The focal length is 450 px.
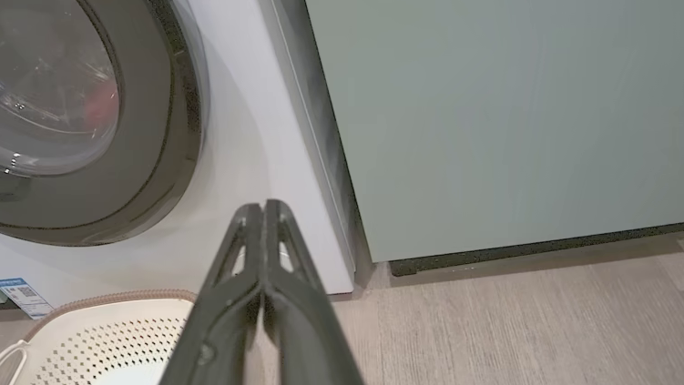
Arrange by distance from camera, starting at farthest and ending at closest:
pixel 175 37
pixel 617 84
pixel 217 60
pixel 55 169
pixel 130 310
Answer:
pixel 130 310 → pixel 55 169 → pixel 617 84 → pixel 217 60 → pixel 175 37

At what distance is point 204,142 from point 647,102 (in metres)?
0.452

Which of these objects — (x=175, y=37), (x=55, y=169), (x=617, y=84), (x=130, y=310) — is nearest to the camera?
(x=175, y=37)

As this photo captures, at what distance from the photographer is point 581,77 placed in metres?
0.457

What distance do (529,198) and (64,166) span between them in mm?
569

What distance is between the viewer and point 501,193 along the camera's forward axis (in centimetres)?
55.6

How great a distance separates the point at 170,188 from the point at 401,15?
0.301 m

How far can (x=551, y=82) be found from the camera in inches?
18.06

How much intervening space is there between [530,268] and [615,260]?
0.348 ft

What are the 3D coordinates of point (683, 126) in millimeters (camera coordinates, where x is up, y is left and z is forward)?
(68, -344, 504)

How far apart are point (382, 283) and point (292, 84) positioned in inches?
14.89

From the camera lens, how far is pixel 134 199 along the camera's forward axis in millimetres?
495

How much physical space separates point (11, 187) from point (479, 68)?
1.875 ft

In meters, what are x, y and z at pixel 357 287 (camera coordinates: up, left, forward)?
(-0.140, -0.019, 0.689)

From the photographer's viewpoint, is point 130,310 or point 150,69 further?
point 130,310

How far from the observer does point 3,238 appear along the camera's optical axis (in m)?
0.595

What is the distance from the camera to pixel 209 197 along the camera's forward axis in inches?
21.23

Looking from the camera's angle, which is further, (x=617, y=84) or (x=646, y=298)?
(x=646, y=298)

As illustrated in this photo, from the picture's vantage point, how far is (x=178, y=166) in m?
0.458

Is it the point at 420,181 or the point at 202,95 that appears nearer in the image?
the point at 202,95

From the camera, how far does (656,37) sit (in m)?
0.434

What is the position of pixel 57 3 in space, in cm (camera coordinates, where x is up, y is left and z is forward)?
(18.6, 27.9, 38.0)

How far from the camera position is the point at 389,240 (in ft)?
1.986
